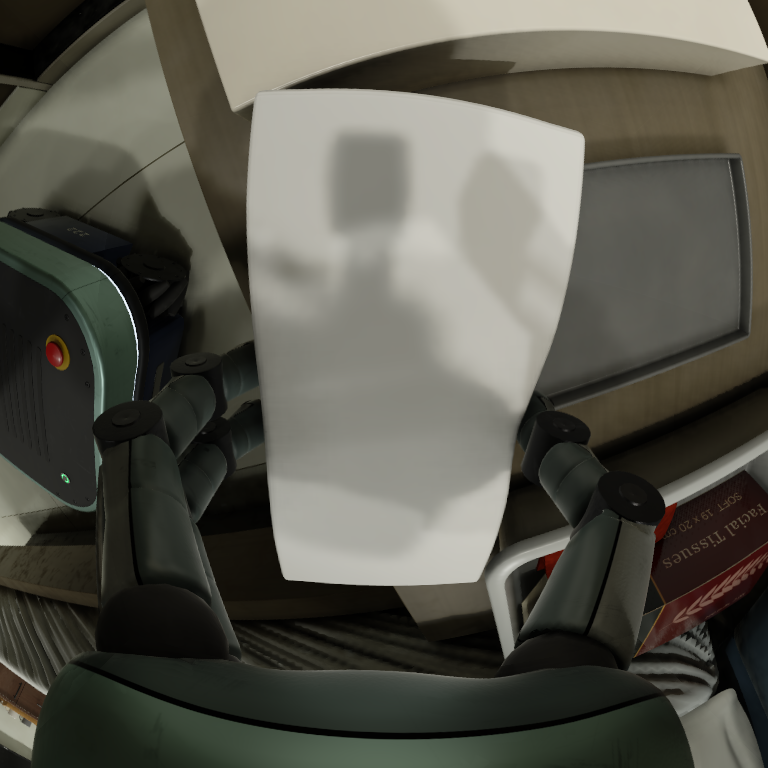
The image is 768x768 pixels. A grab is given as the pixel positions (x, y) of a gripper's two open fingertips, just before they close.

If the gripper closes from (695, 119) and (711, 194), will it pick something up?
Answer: Yes

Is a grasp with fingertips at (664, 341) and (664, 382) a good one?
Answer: Yes

